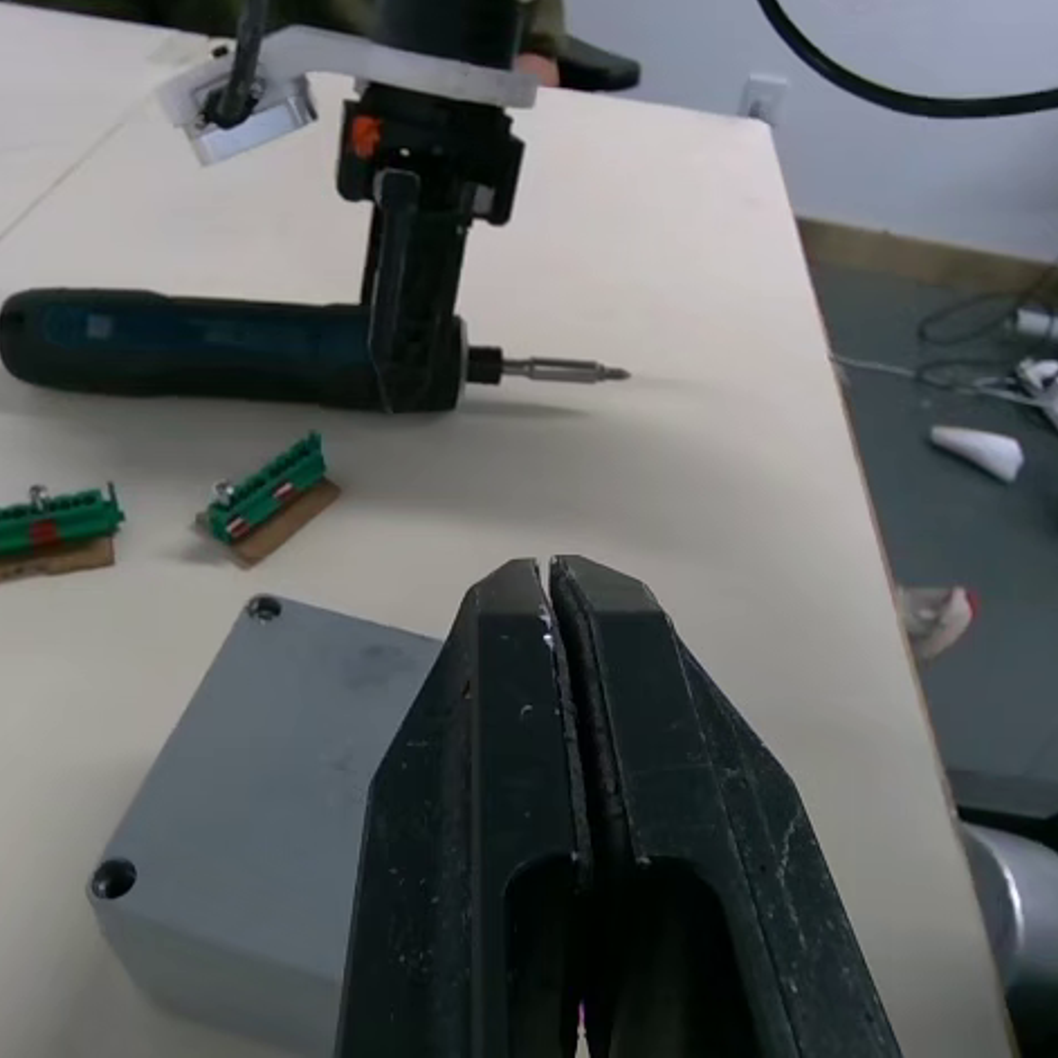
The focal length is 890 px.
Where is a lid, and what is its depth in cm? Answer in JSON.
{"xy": [268, 744], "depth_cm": 18.1}
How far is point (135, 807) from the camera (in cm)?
16.8
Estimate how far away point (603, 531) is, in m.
0.311
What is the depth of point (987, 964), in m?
0.220
